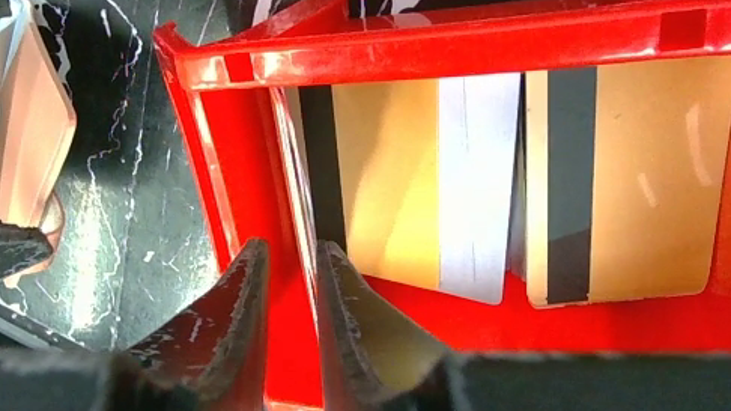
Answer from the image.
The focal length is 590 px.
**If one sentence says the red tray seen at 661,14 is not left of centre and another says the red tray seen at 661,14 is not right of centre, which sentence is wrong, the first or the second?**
The second

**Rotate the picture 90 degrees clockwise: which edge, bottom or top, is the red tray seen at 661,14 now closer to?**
Bottom

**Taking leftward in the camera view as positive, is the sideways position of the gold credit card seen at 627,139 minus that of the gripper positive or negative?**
Negative

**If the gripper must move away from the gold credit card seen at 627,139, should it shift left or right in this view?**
Left

